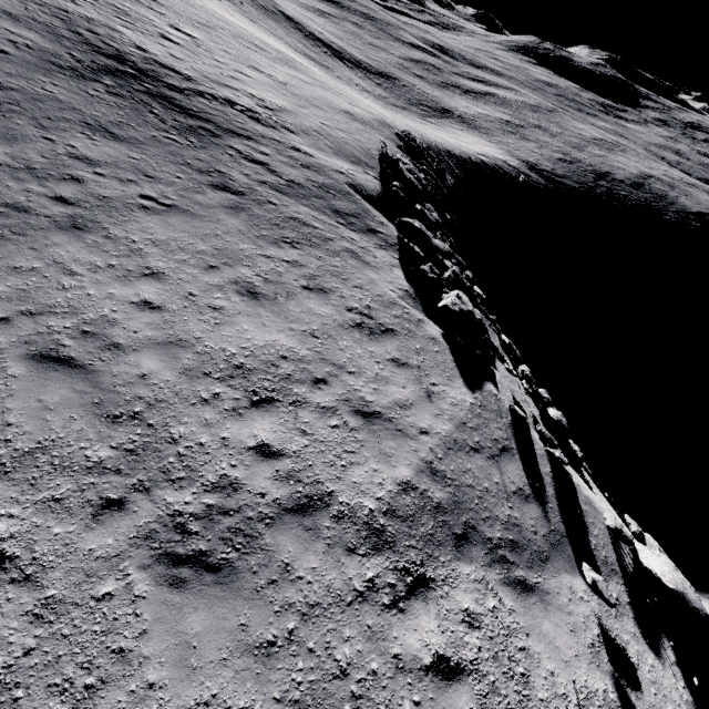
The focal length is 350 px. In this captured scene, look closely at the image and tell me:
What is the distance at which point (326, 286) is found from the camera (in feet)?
32.6

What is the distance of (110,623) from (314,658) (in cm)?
254

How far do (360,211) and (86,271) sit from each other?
9.72m

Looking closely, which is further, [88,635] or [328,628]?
[328,628]

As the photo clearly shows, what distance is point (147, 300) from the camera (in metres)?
7.58

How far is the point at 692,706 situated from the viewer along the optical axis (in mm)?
6430

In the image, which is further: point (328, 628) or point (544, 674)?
point (544, 674)

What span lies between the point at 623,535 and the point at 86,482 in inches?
417

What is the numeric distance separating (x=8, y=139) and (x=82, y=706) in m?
12.7

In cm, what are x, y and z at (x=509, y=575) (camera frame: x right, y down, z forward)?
(290, 415, 666)

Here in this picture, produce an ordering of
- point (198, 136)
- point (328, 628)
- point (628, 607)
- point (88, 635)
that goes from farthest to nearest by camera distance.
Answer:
point (198, 136), point (628, 607), point (328, 628), point (88, 635)

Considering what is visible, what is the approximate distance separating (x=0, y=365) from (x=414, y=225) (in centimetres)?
1222

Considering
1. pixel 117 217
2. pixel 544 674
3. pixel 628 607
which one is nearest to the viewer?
pixel 544 674

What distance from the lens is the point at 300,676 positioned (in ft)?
14.6

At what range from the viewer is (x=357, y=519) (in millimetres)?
5973

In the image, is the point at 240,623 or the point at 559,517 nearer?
the point at 240,623

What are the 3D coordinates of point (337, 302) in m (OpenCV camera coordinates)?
(-0.47, -1.40, 9.62)

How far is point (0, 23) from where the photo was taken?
43.3ft

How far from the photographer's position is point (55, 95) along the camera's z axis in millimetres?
11539

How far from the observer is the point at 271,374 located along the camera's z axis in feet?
24.3

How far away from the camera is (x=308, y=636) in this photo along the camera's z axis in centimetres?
474

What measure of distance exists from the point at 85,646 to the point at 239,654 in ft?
5.69

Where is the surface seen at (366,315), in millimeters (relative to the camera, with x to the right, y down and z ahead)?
(318, -1076, 9695)
